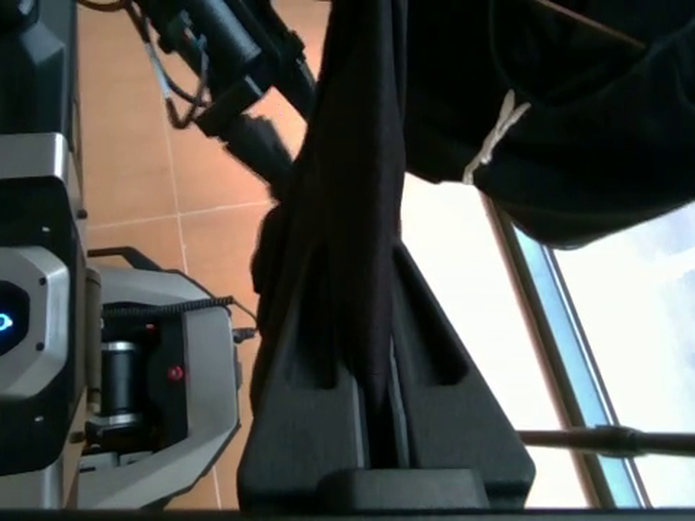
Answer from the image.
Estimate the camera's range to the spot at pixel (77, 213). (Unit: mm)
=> 463 mm
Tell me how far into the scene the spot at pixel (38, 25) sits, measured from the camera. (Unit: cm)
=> 46.3 cm
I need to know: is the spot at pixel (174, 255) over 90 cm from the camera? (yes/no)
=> yes
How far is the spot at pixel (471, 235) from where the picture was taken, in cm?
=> 141.6 cm
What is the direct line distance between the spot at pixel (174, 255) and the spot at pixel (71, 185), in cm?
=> 82.2 cm
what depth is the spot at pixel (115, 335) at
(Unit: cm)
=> 98.5 cm
